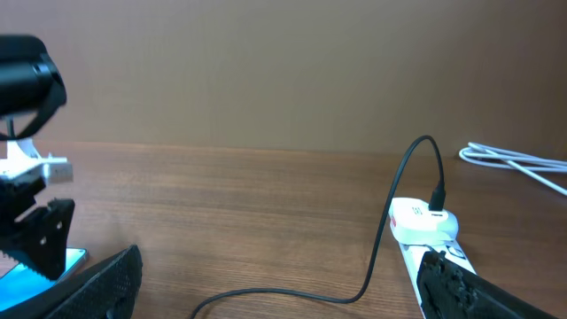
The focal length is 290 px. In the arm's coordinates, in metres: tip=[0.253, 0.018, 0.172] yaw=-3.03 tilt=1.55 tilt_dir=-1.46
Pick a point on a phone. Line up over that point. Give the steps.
Phone: pixel (24, 283)
Going straight down, the gripper lands: below the picture
Error right in the picture ≈ -0.276 m
Error up in the picture ≈ 0.146 m
Picture right, in the arm's axes = (cos(yaw), sin(yaw)) = (cos(-3.03), sin(-3.03)) = (-0.994, -0.111)
Picture up, in the arm's axes = (-sin(yaw), cos(yaw)) = (0.111, -0.994)
Move = error right × picture right + error up × picture up = -0.276 × (-0.994, -0.111) + 0.146 × (0.111, -0.994) = (0.291, -0.114) m
New position = tip + move = (0.253, 0.018) + (0.291, -0.114) = (0.544, -0.096) m
Distance to move = √(0.291² + (-0.114)²) = 0.313 m
Lined up before the move (within 0.02 m)? 0.313 ≥ 0.02, so no
